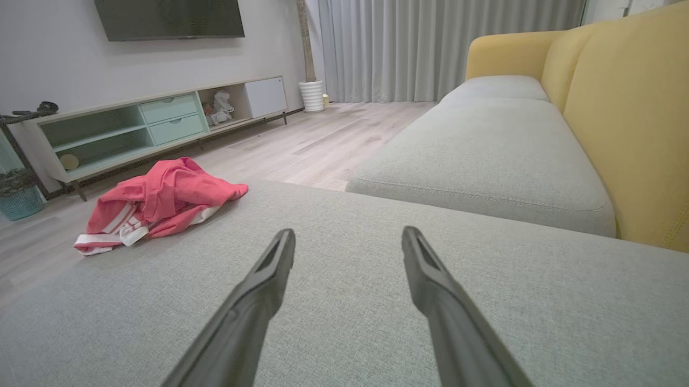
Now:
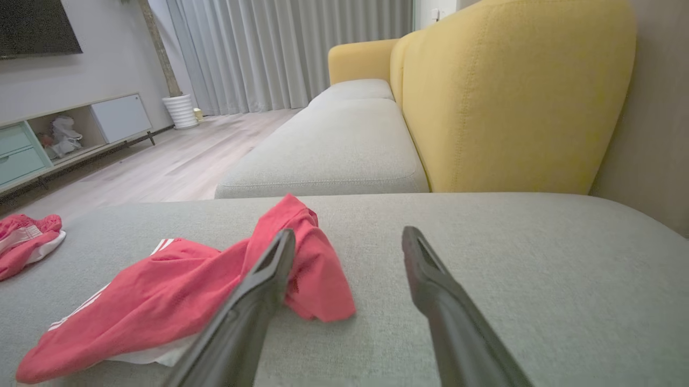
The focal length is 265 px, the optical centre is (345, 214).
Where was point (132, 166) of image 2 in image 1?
[267, 141]
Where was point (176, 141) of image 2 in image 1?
[304, 123]
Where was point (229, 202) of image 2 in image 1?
[373, 201]
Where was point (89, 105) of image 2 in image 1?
[243, 83]
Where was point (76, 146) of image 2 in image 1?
[228, 117]
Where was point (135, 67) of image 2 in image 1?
[282, 53]
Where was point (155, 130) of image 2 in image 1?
[289, 111]
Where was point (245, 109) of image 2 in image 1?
[368, 99]
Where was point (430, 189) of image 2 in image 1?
[619, 233]
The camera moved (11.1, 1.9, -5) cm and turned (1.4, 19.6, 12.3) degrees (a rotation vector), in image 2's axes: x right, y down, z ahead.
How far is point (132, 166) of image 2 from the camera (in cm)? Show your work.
In image 1: (267, 141)
Lens distortion: small
Corrected for the turn = (267, 141) rotated by (-1.4, -19.6, -12.3) degrees = (137, 167)
Shift in x = 137 - 132 = 5 px, too small to triangulate
Estimated depth ≈ 211.5 cm
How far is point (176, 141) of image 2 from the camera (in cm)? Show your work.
In image 1: (304, 123)
Lens distortion: small
Corrected for the turn = (304, 123) rotated by (-1.4, -19.6, -12.3) degrees = (182, 141)
Shift in x = 182 - 176 = 6 px, too small to triangulate
Estimated depth ≈ 272.3 cm
